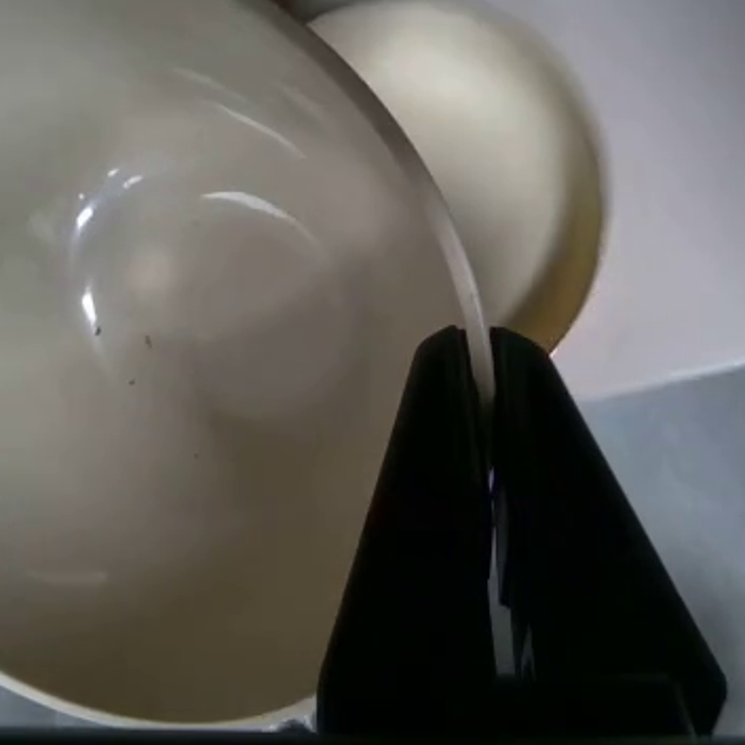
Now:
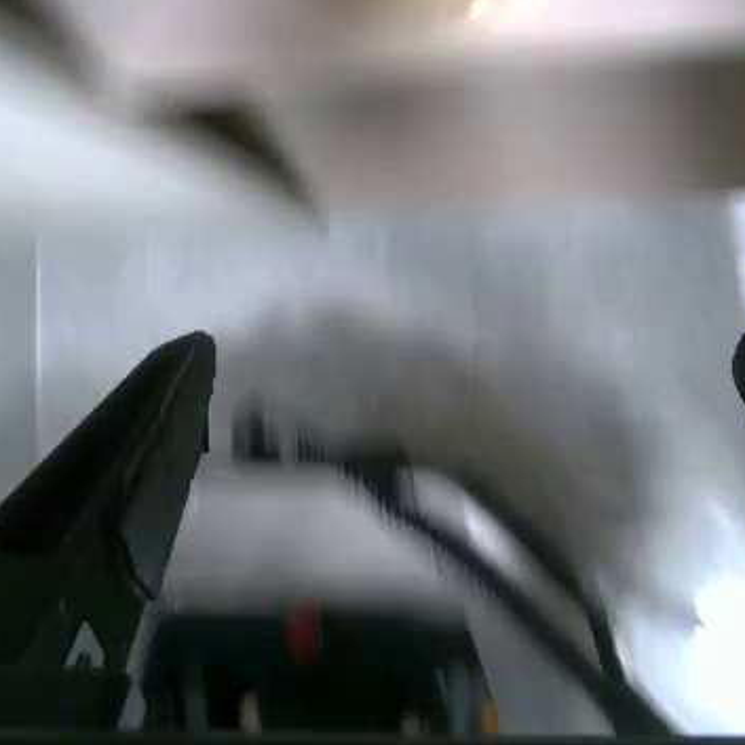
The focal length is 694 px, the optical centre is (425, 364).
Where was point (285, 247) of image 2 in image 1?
hidden
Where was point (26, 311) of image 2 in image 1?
hidden
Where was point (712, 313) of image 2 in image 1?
out of view
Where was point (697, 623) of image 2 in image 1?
out of view
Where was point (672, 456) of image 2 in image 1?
out of view
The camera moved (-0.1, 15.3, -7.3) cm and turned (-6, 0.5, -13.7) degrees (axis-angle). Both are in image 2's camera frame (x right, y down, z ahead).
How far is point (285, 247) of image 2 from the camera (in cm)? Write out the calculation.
Match in image 1: hidden, so can't triangulate
Depth by eye ≈ 78.8 cm
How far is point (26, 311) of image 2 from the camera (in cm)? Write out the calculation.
Match in image 1: hidden, so can't triangulate
Depth by eye ≈ 85.5 cm
